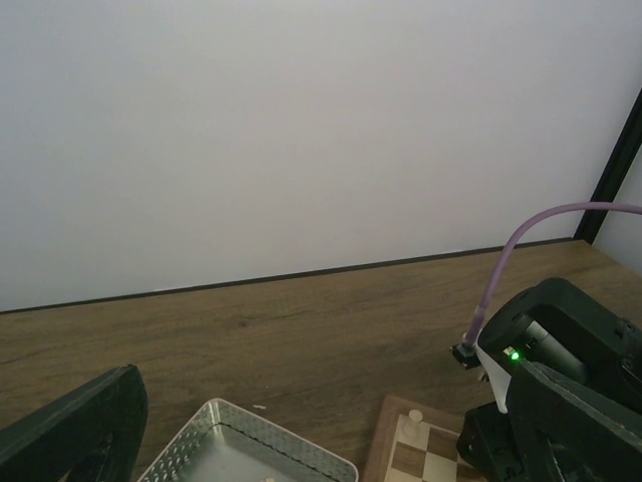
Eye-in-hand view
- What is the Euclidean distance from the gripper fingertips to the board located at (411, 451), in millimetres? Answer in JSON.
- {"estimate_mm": 361}
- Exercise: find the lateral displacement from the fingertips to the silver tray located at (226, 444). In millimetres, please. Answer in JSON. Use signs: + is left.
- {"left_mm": 106}
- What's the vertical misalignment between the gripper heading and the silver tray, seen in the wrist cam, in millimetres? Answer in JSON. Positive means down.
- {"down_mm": 297}
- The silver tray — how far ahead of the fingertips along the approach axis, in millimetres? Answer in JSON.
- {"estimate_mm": 216}
